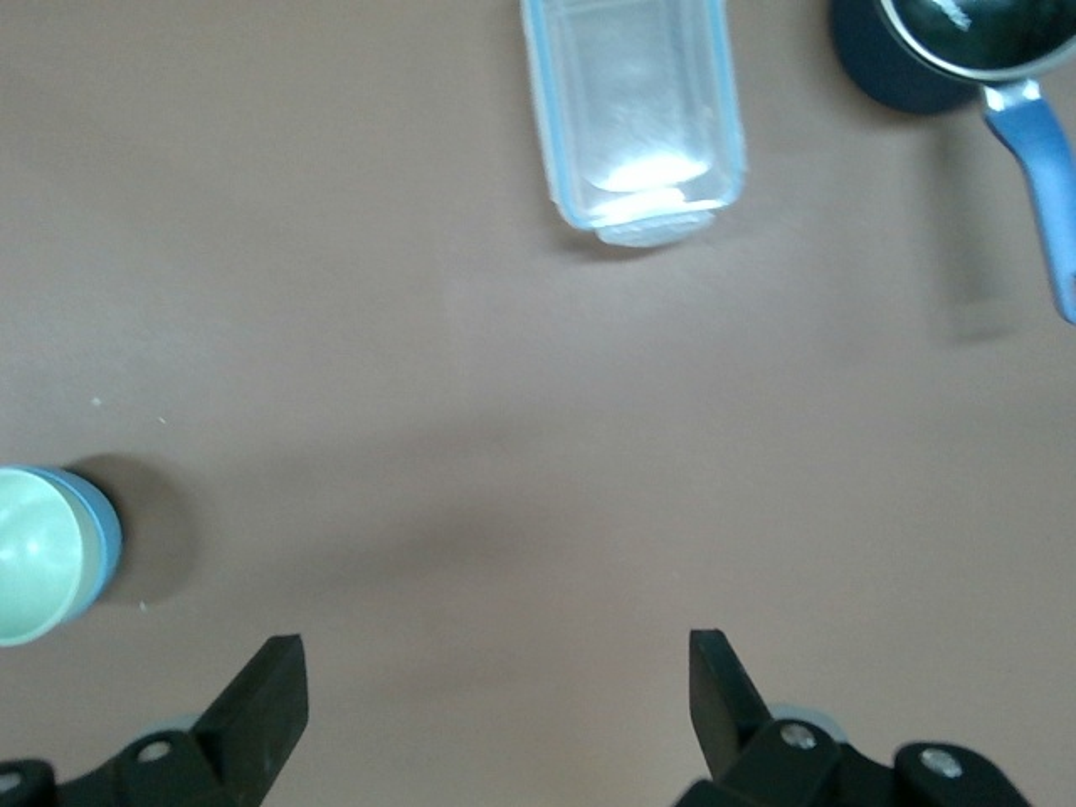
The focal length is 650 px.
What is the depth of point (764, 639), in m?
0.564
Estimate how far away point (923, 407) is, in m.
0.540
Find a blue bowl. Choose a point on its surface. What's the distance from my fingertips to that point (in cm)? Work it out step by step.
Where the fingertips would meet: pixel (499, 643), depth ~ 16.4 cm
Blue bowl: pixel (106, 532), depth ~ 52.3 cm
Ahead = object depth - fingertip depth = 52.3 - 16.4 = 35.9 cm
Right of the fingertips ~ -34.3 cm
Down from the fingertips ~ 4.3 cm
Total distance = sqrt(ahead**2 + right**2 + down**2) = sqrt(35.9**2 + (-34.3)**2 + 4.3**2) = 49.8 cm
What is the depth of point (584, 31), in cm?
47.1
